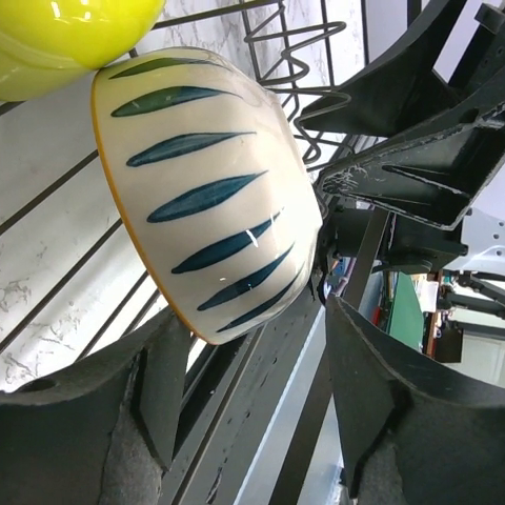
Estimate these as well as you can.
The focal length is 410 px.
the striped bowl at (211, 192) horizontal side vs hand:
Left.
